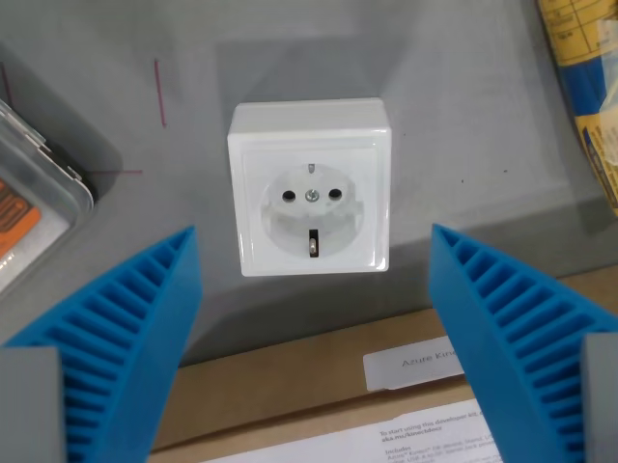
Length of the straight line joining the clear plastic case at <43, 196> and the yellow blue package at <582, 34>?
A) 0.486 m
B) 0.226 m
B)

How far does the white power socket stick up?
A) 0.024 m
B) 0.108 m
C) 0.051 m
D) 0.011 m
C)

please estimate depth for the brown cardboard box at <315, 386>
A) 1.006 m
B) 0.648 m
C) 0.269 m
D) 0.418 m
C)

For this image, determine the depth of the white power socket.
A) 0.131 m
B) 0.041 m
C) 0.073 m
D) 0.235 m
D)

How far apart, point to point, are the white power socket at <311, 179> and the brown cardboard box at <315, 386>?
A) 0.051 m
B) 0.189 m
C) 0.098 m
C)

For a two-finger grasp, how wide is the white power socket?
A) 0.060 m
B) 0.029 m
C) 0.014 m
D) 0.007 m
A)

